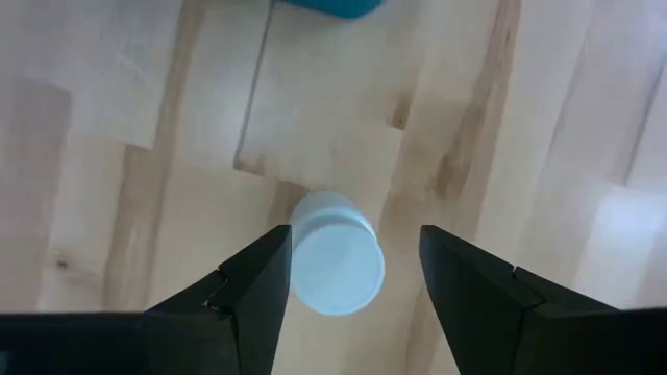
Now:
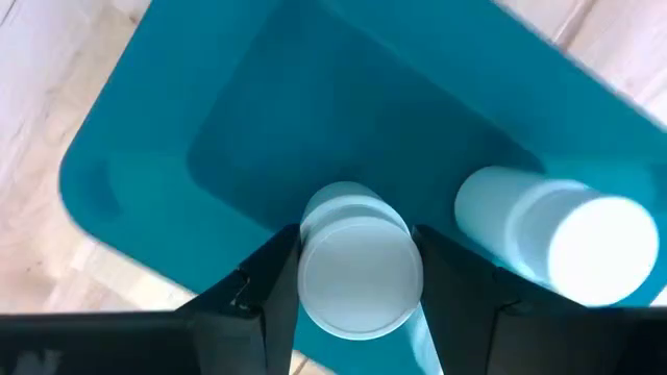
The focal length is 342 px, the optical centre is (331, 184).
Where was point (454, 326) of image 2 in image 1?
on the gripper
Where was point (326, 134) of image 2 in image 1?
out of view
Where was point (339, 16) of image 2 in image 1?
out of view
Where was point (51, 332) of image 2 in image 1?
on the gripper
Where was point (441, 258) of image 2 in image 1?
on the gripper
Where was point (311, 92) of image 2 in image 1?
out of view
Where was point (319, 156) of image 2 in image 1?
out of view
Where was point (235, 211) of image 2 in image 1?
out of view
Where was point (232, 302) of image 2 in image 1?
on the gripper
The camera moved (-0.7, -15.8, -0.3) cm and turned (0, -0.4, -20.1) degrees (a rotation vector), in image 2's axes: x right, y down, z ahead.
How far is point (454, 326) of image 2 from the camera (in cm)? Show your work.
Match in image 1: it moves with the camera, so can't triangulate
Depth ≈ 7.9 cm
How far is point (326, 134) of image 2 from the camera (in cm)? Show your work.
Match in image 1: out of view, so can't triangulate
Depth ≈ 16.7 cm
